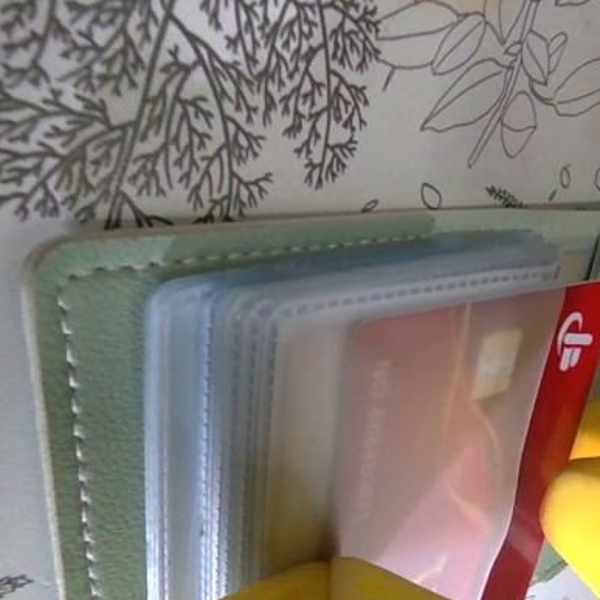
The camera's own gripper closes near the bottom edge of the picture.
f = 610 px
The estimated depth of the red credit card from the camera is ninety-seven millimetres.
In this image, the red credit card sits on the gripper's right.
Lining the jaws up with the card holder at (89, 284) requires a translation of twenty-seven millimetres to the left and fifty-two millimetres up.
